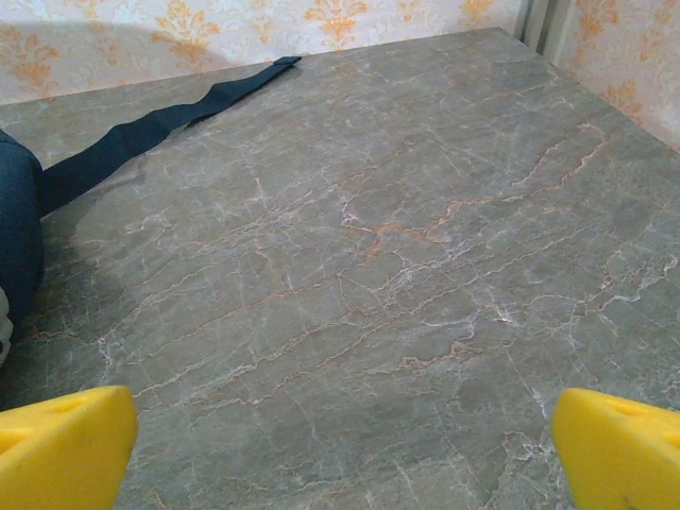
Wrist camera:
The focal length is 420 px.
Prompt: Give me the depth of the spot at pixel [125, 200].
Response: 27.2 centimeters

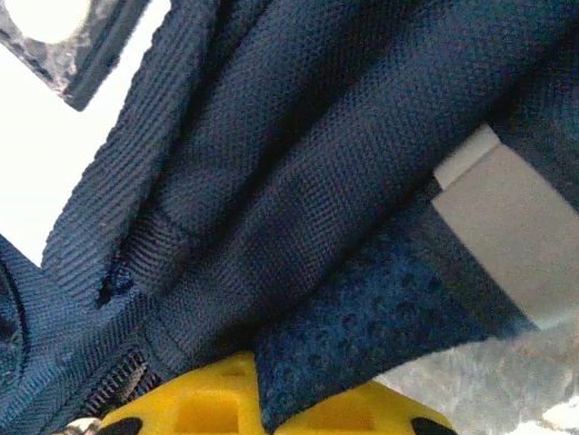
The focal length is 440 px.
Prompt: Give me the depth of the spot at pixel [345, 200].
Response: 7.2 centimeters

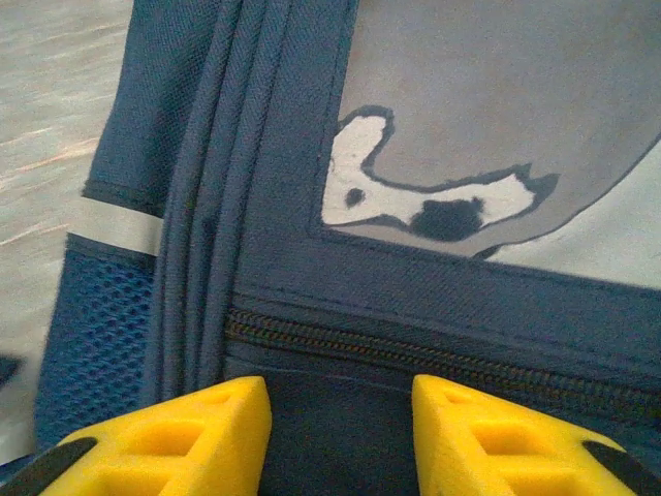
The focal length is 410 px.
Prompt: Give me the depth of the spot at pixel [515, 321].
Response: 10.4 centimeters

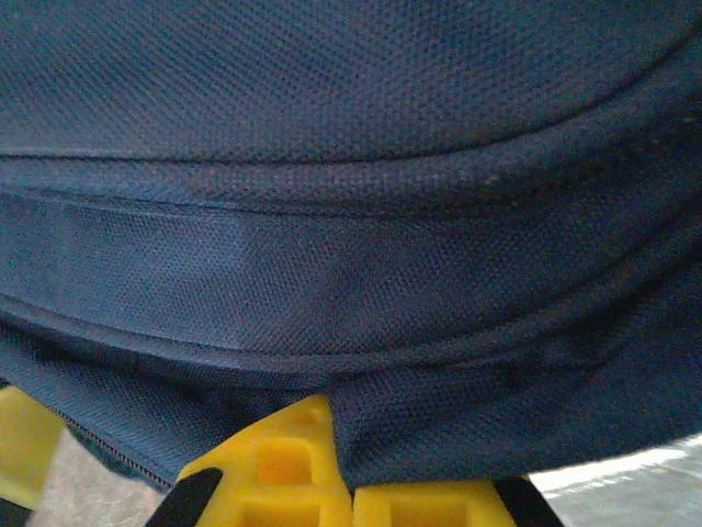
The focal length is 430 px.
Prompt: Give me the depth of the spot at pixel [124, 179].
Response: 6.8 centimeters

